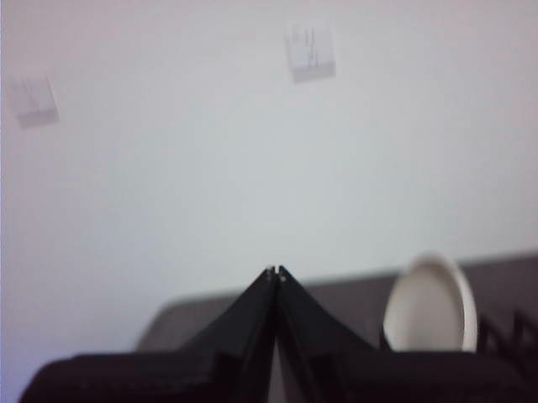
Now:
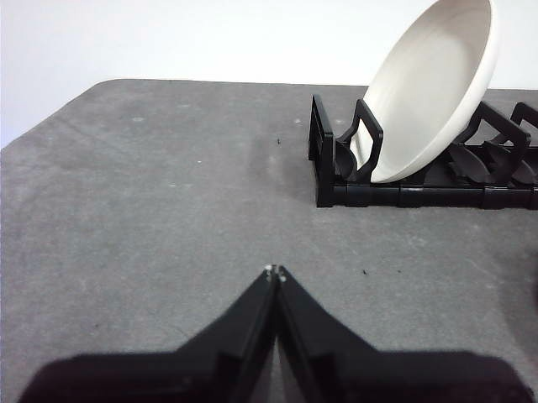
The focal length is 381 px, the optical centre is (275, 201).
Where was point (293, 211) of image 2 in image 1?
out of view
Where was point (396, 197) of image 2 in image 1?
out of view
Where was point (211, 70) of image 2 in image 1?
hidden
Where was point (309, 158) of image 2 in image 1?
hidden
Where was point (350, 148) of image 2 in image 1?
hidden
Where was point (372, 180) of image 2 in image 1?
out of view
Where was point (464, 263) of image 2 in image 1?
out of view
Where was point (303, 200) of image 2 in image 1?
out of view
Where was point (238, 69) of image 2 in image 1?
hidden
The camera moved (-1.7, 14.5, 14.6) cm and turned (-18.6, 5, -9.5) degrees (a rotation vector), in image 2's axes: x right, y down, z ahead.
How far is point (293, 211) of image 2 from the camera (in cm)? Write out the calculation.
Match in image 1: out of view, so can't triangulate
Estimated depth ≈ 36.8 cm
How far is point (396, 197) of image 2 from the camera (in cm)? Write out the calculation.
Match in image 1: out of view, so can't triangulate
Estimated depth ≈ 37.6 cm
